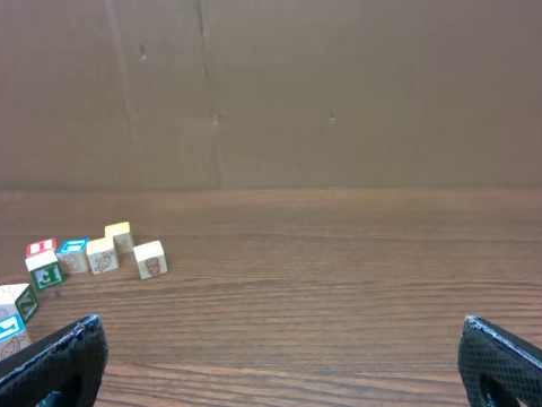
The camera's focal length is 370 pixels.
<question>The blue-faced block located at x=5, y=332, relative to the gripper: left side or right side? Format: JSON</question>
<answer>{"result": "left"}</answer>
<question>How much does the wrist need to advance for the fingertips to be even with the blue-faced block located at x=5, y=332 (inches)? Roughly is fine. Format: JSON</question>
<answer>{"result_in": 7}</answer>
